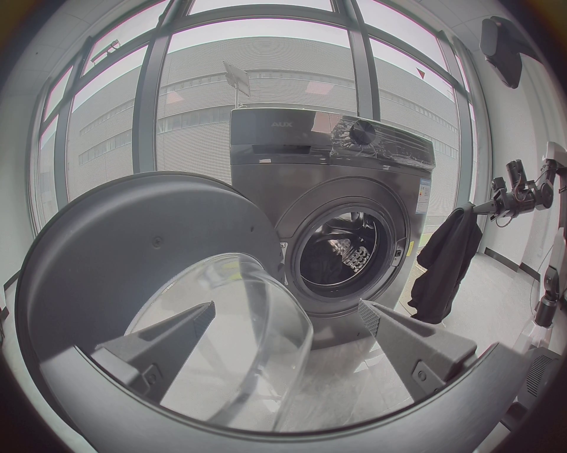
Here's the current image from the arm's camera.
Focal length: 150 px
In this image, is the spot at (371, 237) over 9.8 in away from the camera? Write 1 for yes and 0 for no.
1
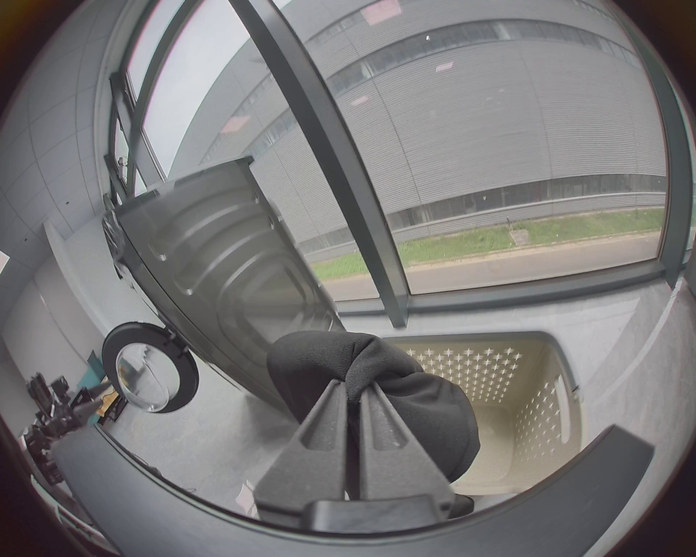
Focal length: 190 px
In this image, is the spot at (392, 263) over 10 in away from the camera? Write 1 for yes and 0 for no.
1
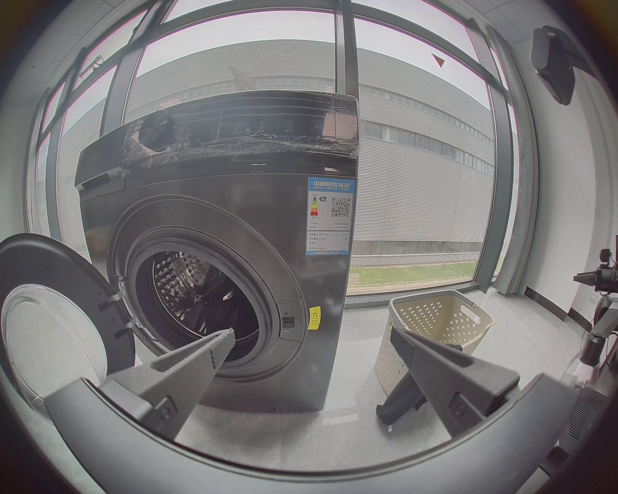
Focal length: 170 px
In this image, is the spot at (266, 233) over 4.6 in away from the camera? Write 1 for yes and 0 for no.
1
